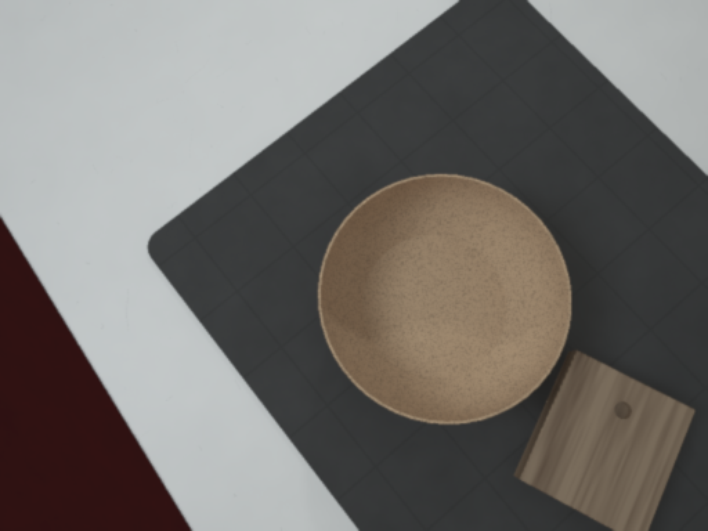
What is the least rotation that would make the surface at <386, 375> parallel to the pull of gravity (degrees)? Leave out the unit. 47
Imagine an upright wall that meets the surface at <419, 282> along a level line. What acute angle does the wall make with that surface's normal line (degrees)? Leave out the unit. 0
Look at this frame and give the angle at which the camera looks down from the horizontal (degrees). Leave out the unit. 78
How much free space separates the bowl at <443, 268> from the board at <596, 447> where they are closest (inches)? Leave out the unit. 1.1
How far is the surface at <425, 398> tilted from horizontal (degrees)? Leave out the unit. 51
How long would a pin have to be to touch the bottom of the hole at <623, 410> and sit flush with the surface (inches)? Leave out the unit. 0.2
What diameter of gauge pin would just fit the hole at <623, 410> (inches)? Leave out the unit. 0.5
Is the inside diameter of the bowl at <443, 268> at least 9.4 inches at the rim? No.
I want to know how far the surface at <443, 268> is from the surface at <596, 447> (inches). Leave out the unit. 6.2
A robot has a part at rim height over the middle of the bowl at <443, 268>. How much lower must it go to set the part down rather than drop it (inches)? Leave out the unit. 2.0
